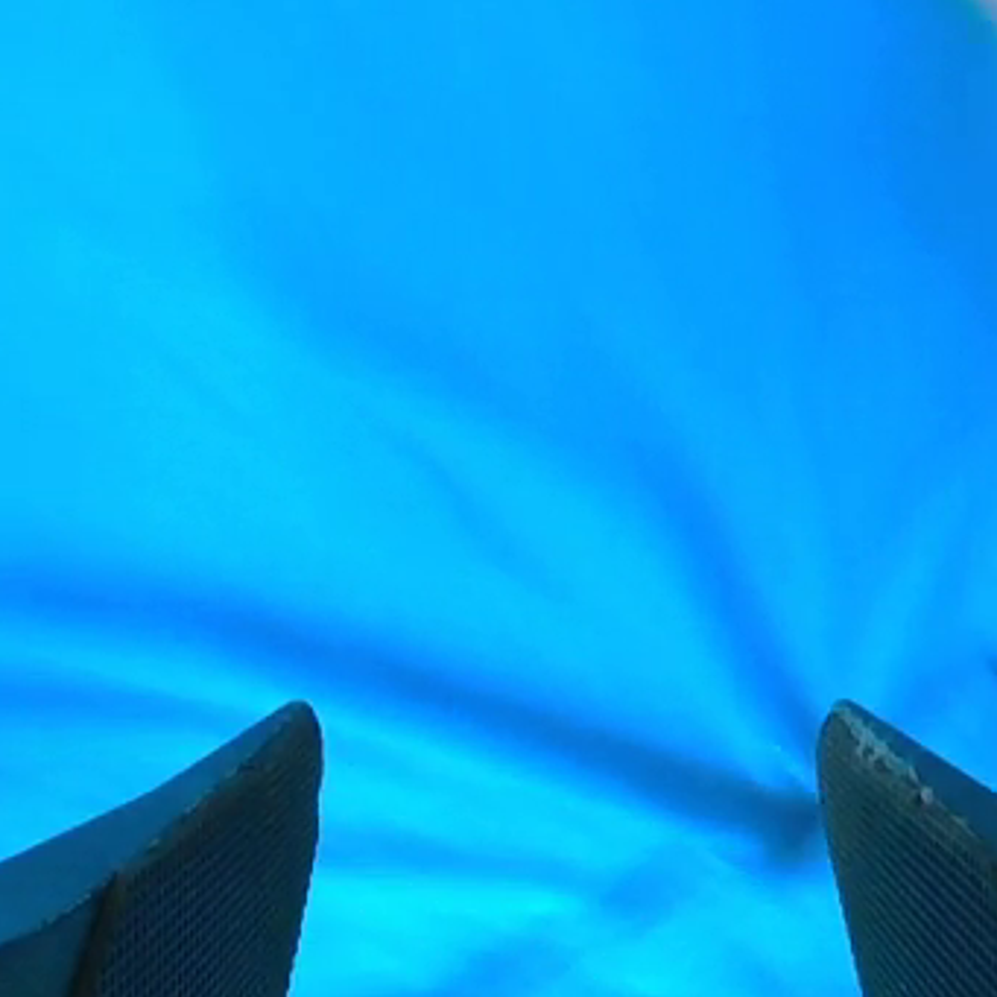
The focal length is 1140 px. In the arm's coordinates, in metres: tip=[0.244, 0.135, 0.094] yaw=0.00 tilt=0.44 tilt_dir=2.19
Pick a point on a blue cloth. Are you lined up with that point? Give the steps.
Blue cloth: at (556, 331)
Where the gripper would land: (688, 483)
Gap right in the image ~ -0.026 m
Gap up in the image ~ 0.028 m
Image right, in the arm's axes = (cos(yaw), sin(yaw)) = (cos(0.00), sin(0.00)) = (1.000, 0.000)
Image up, in the arm's axes = (-sin(yaw), cos(yaw)) = (0.000, 1.000)
Move = gap right * image right + gap up * image up = -0.026 * (1.000, 0.000) + 0.028 * (0.000, 1.000) = (-0.026, 0.028) m
Goal = tip + move = (0.244, 0.135) + (-0.026, 0.028) = (0.218, 0.163) m
Length of the move = sqrt((-0.026)**2 + 0.028**2) = 0.038 m
Lined up (within 0.02 m)? 0.038 >= 0.02, so no
